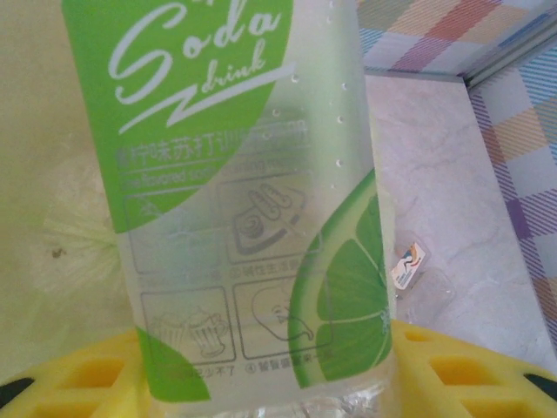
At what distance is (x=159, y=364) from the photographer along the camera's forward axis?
0.210ft

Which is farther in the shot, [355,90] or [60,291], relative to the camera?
[60,291]

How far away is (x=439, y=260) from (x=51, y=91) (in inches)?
23.43

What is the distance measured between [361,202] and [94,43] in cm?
5.5

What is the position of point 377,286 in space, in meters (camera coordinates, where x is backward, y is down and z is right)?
(-0.066, 0.015, 0.020)

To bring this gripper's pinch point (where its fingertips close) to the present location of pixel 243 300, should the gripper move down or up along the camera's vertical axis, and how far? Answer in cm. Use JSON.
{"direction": "up", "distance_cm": 1.9}

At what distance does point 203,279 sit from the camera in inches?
2.44

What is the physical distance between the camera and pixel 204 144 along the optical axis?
0.060m

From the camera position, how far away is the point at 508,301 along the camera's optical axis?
63.3cm

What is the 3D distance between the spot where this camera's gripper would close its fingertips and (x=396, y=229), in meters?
0.520

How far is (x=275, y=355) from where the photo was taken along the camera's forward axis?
0.063 metres

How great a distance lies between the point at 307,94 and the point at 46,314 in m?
0.385

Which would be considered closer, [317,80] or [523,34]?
[317,80]

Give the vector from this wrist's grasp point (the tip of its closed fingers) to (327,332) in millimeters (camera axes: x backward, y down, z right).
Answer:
(29, -12, 9)

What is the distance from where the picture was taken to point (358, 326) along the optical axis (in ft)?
0.212

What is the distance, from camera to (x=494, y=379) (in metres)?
0.065

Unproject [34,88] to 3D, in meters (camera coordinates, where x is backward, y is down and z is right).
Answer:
(-0.288, -0.104, -0.204)

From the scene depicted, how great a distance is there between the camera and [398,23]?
1.835 feet

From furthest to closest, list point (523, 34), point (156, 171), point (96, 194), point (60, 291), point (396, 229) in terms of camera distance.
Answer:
1. point (523, 34)
2. point (396, 229)
3. point (96, 194)
4. point (60, 291)
5. point (156, 171)

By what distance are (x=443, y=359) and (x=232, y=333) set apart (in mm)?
43

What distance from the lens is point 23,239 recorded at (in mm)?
338

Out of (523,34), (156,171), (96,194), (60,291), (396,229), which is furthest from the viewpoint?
(523,34)

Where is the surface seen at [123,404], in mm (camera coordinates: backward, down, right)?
(-61, 35, -27)

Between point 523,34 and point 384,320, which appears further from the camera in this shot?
point 523,34

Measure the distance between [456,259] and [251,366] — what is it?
640 mm

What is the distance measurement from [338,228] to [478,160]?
77.0 cm

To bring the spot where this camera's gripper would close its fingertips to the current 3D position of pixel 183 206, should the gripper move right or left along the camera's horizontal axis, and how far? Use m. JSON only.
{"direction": "left", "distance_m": 0.017}
